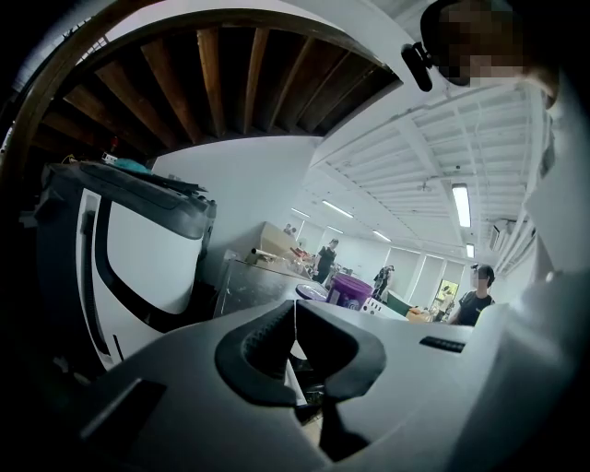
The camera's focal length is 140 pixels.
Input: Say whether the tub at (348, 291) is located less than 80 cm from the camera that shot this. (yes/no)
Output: Yes
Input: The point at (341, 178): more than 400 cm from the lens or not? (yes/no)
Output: No
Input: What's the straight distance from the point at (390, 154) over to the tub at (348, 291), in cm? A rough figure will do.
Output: Close to 208 cm.
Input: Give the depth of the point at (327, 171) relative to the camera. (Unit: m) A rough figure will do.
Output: 2.52 m, roughly.
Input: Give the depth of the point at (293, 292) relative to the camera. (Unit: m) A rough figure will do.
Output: The camera is 0.61 m from the point at (293, 292).
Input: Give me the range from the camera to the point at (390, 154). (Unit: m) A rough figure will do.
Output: Around 1.57 m.
